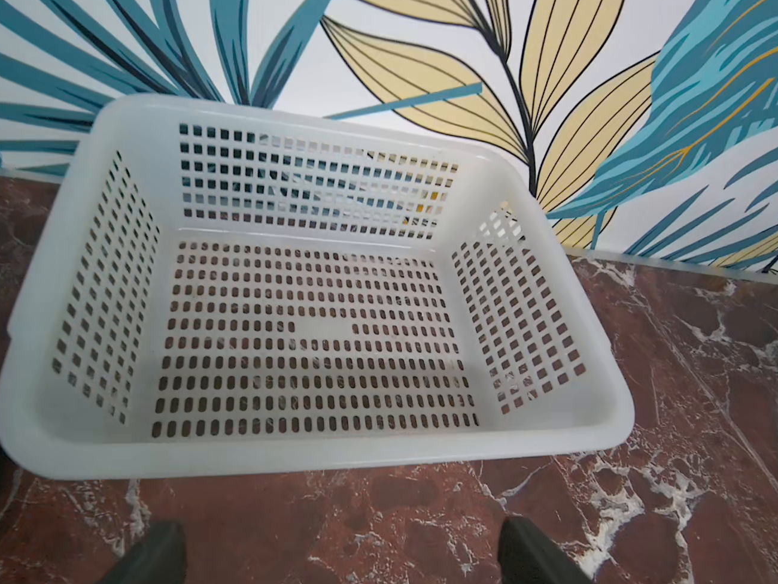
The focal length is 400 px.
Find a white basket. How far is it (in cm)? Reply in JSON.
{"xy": [419, 343], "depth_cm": 36.9}
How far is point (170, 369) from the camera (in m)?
0.305
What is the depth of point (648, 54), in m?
0.364
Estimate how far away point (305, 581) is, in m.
0.252
